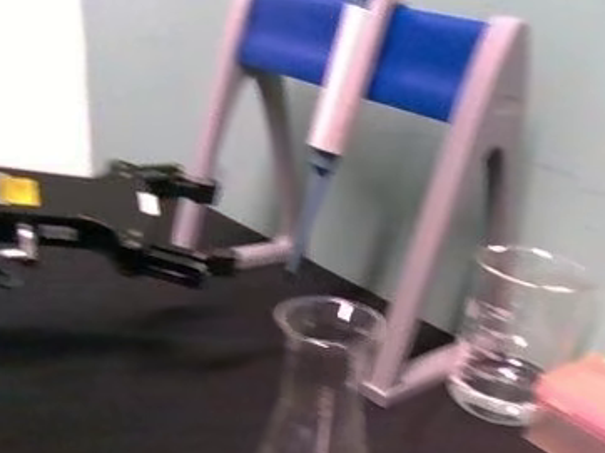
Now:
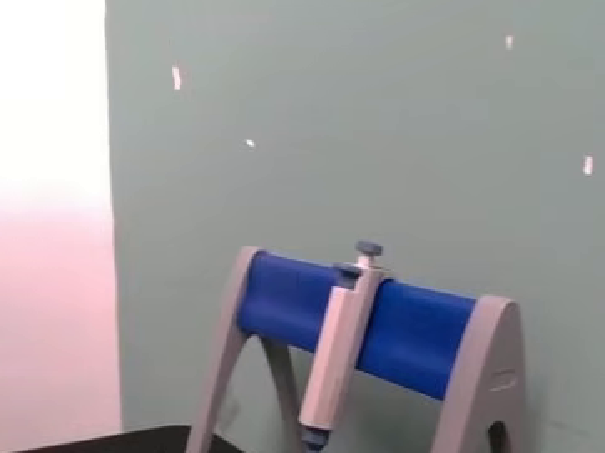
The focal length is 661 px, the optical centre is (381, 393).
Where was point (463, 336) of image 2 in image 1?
[472, 58]
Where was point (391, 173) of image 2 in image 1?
out of view
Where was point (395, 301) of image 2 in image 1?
[406, 27]
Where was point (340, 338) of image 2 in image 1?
[354, 59]
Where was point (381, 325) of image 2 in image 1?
[392, 51]
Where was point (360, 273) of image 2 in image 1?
out of view
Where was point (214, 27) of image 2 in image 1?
out of view
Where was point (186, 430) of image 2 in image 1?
hidden
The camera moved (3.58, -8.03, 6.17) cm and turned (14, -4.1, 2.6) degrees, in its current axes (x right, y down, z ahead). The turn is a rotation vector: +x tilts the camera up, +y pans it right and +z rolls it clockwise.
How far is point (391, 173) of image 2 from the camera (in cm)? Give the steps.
Match in image 1: out of view, so can't triangulate
Depth ≈ 57.3 cm
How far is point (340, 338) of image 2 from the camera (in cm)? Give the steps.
Match in image 1: (354, 59)
Lens distortion: small
With the camera's turn undone = (354, 59) rotated by (-14, 4.1, -2.6) degrees = (391, 243)
Disparity in y = 243 − 338 = -95 px
Pixels from centre = 243 − 393 = -150 px
Depth = (focal length × move down − pixels from centre × move ahead) / disparity = (661 × (-8.03) − (-150) × 6.17) / (-95) = (-5307.83 − (-925.5)) / (-95) = -4382.33 / (-95) = 46.1 cm
